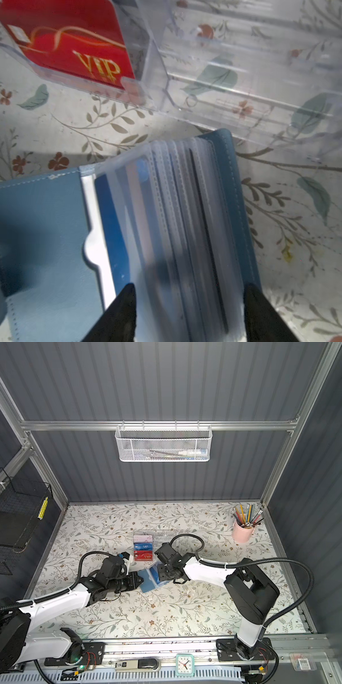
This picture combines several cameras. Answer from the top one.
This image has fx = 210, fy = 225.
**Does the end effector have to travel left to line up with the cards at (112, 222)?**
Yep

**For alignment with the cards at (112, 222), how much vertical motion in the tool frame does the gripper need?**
Up 19 millimeters

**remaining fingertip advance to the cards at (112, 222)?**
Approx. 26 millimeters

